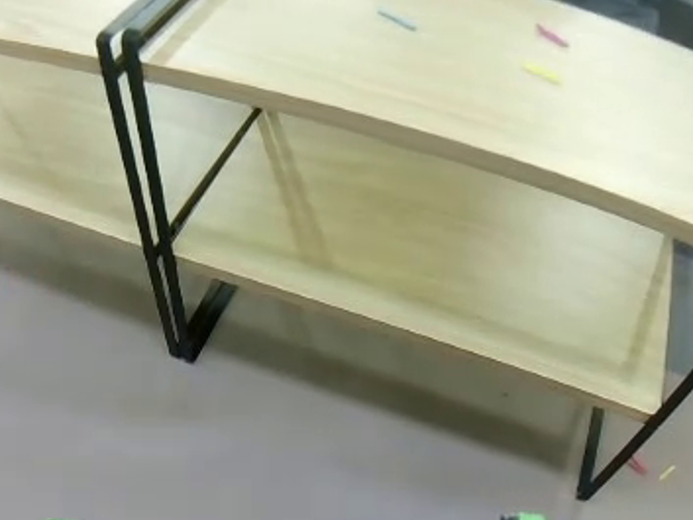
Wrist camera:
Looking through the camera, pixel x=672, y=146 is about 15.5 in away.
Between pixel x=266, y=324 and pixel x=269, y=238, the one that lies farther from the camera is pixel x=266, y=324.
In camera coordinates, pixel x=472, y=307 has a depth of 20.8 in.
